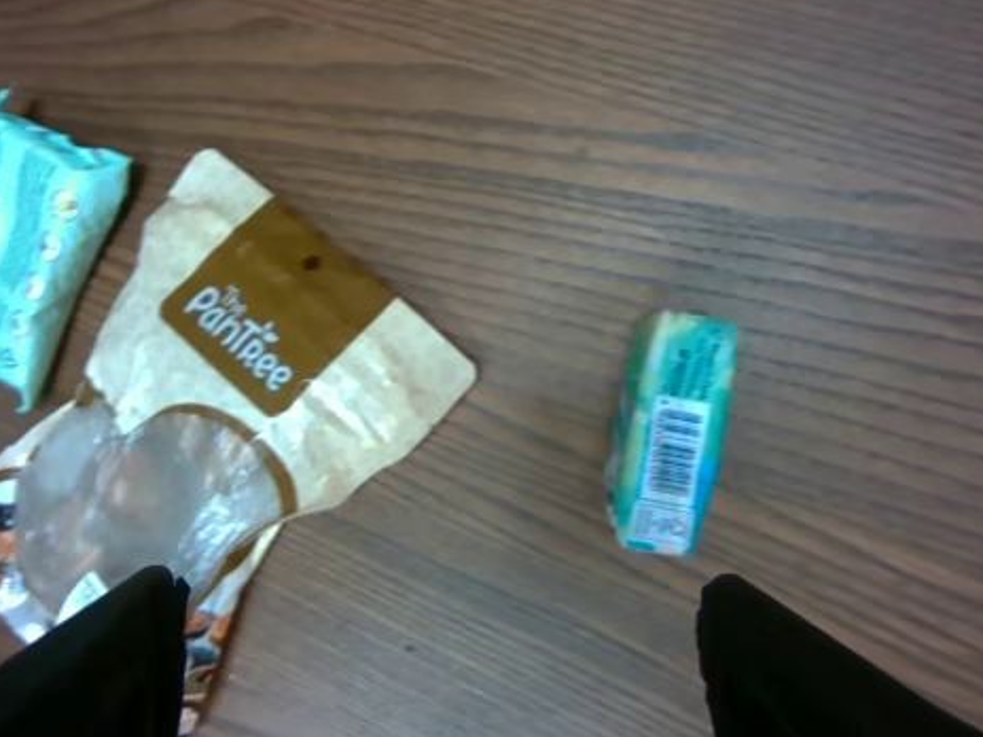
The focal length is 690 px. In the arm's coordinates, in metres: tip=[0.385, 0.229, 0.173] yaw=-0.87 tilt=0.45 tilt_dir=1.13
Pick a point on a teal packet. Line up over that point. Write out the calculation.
Teal packet: pixel (39, 187)
Where the gripper would land: (552, 434)
Error right in the picture ≈ -0.214 m
Error up in the picture ≈ 0.100 m
Picture right, in the arm's axes = (cos(yaw), sin(yaw)) = (cos(-0.87), sin(-0.87)) = (0.645, -0.764)
Picture up, in the arm's axes = (-sin(yaw), cos(yaw)) = (0.764, 0.645)
Move = error right · picture right + error up · picture up = -0.214 · (0.645, -0.764) + 0.100 · (0.764, 0.645) = (-0.062, 0.228) m
Goal = tip + move = (0.385, 0.229) + (-0.062, 0.228) = (0.323, 0.457) m
Length of the move = √((-0.062)² + 0.228²) = 0.236 m
Lined up already (within 0.02 m)? 0.236 ≥ 0.02, so no
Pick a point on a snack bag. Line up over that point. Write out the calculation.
Snack bag: pixel (276, 378)
Where the gripper would land: (552, 434)
Error right in the picture ≈ -0.100 m
Error up in the picture ≈ 0.023 m
Picture right, in the arm's axes = (cos(yaw), sin(yaw)) = (cos(-0.87), sin(-0.87)) = (0.645, -0.764)
Picture up, in the arm's axes = (-sin(yaw), cos(yaw)) = (0.764, 0.645)
Move = error right · picture right + error up · picture up = -0.100 · (0.645, -0.764) + 0.023 · (0.764, 0.645) = (-0.047, 0.091) m
Goal = tip + move = (0.385, 0.229) + (-0.047, 0.091) = (0.338, 0.320) m
Length of the move = √((-0.047)² + 0.091²) = 0.102 m
Lined up already (within 0.02 m)? 0.102 ≥ 0.02, so no
